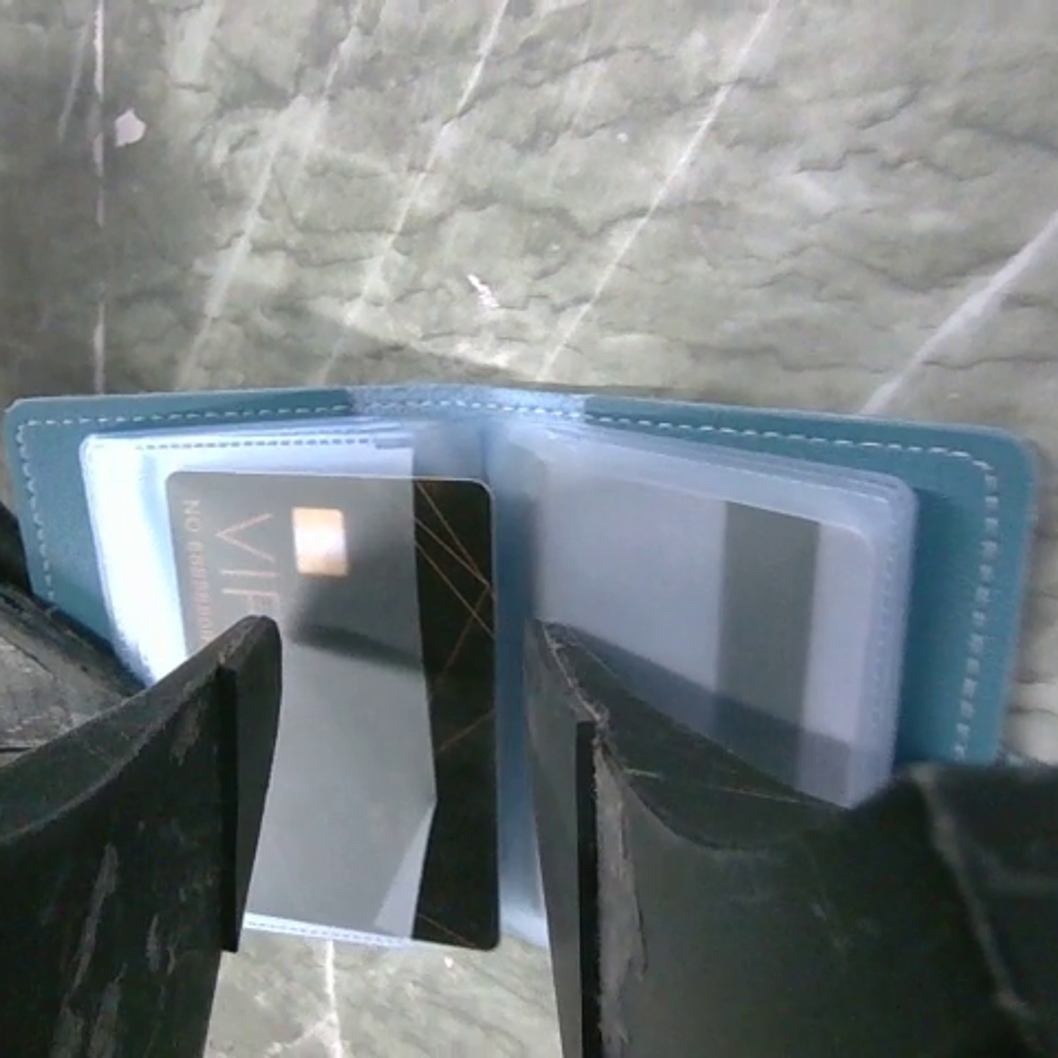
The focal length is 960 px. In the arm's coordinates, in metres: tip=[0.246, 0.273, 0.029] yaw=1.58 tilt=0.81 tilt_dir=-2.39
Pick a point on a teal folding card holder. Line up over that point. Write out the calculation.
Teal folding card holder: pixel (953, 578)
Spot straight below the gripper: (405, 641)
Error right in the image ≈ 0.072 m
Error up in the image ≈ 0.020 m
Image right, in the arm's axes = (cos(yaw), sin(yaw)) = (cos(1.58), sin(1.58)) = (-0.009, 1.000)
Image up, in the arm's axes = (-sin(yaw), cos(yaw)) = (-1.000, -0.009)
Move = error right × image right + error up × image up = 0.072 × (-0.009, 1.000) + 0.020 × (-1.000, -0.009) = (-0.021, 0.072) m
New position = tip + move = (0.246, 0.273) + (-0.021, 0.072) = (0.225, 0.345) m
Length of the move = √((-0.021)² + 0.072²) = 0.075 m
Already lined up (within 0.02 m)? 0.075 ≥ 0.02, so no
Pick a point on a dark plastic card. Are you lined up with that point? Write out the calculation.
Dark plastic card: pixel (369, 728)
Spot straight below the gripper: (405, 641)
Error right in the image ≈ -0.006 m
Error up in the image ≈ -0.017 m
Image right, in the arm's axes = (cos(yaw), sin(yaw)) = (cos(1.58), sin(1.58)) = (-0.009, 1.000)
Image up, in the arm's axes = (-sin(yaw), cos(yaw)) = (-1.000, -0.009)
Move = error right × image right + error up × image up = -0.006 × (-0.009, 1.000) + (-0.017) × (-1.000, -0.009) = (0.017, -0.006) m
New position = tip + move = (0.246, 0.273) + (0.017, -0.006) = (0.263, 0.267) m
Length of the move = √(0.017² + (-0.006)²) = 0.018 m
Lined up (within 0.02 m)? 0.018 < 0.02, so yes
